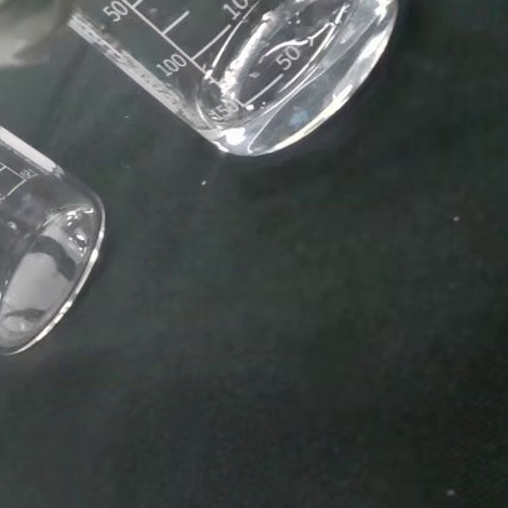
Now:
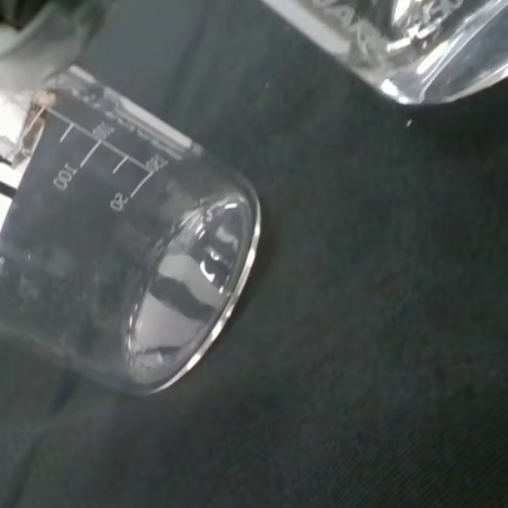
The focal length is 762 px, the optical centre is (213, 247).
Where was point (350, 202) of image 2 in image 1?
[167, 226]
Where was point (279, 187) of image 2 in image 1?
[125, 201]
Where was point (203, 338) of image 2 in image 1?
[53, 314]
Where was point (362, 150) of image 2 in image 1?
[181, 187]
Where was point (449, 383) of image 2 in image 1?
[193, 367]
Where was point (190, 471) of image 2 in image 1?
[30, 414]
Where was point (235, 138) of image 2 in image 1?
[102, 149]
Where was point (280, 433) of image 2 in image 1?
[93, 392]
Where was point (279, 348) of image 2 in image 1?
[103, 330]
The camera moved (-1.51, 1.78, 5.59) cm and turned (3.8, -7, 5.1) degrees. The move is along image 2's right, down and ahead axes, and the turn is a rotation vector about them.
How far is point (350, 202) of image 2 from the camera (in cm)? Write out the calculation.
In image 1: (167, 226)
Lens distortion: small
Corrected for the turn = (167, 226) rotated by (-3.8, 7, -5.1) degrees = (261, 277)
Disparity in x = 261 - 350 = -89 px
Pixels from centre = 261 - 213 = 48 px
Depth = (focal length · move right - pixels from centre · move ahead) / disparity = (762 · (-1.51) - 48 · 5.59) / (-89) = (-1150.62 - 268.32) / (-89) = -1418.94 / (-89) = 15.9 cm
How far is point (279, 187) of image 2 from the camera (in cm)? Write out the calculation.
In image 1: (125, 201)
Lens distortion: small
Corrected for the turn = (125, 201) rotated by (-3.8, 7, -5.1) degrees = (217, 256)
Disparity in y = 256 - 187 = 69 px
Pixels from centre = 256 - 247 = 9 px
Depth = (focal length · move down - pixels from centre · move ahead) / disparity = (762 · 1.78 - 9 · 5.59) / 69 = (1356.36 - 50.31) / 69 = 1306.05 / 69 = 18.9 cm
